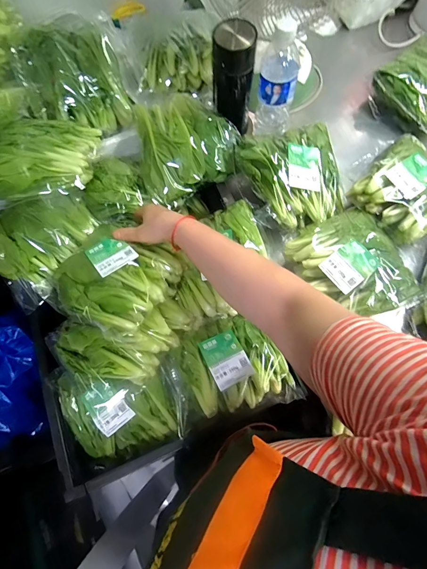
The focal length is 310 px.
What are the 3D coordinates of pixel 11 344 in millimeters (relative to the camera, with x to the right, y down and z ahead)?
(-333, 98, 509)

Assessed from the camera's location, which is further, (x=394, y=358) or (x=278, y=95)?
(x=278, y=95)

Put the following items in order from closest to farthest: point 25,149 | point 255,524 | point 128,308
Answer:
point 255,524 → point 128,308 → point 25,149

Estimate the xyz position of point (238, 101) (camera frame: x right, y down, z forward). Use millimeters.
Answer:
(44, -318, 538)

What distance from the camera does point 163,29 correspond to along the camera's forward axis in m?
0.583

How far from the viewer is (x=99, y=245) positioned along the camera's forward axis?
0.480m

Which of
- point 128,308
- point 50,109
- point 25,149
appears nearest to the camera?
point 128,308

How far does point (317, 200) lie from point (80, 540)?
1.143 m

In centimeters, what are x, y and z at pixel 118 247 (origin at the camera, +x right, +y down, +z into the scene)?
(-14.6, -5.6, 47.4)

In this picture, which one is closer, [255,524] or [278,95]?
[255,524]

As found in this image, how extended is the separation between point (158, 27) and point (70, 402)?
2.298 ft

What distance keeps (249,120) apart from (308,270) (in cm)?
33.4

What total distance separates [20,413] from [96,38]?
0.655 meters

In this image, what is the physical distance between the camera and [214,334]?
19.52 inches

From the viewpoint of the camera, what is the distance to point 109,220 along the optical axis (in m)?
0.557

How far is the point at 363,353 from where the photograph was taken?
0.804ft

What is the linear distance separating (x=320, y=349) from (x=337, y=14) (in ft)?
2.845

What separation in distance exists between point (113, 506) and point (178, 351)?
93.4 centimetres

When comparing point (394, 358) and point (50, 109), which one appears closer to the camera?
point (394, 358)

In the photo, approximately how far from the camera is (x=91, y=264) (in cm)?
46.2

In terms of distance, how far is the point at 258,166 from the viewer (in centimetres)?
52.2

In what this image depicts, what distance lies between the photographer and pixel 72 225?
548 mm

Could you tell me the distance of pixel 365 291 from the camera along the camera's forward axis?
1.547 ft
